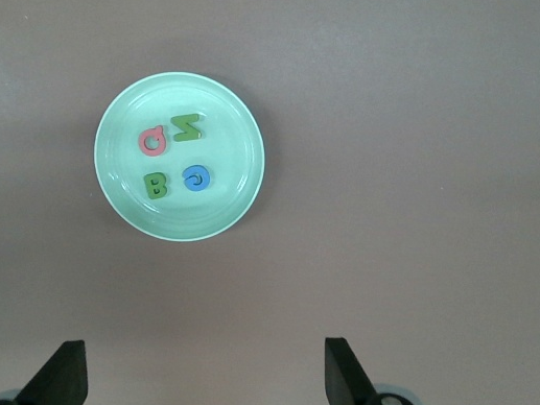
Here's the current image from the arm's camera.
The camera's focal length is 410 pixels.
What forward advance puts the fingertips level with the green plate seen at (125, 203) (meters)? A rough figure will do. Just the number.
0.33
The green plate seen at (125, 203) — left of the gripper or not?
Yes
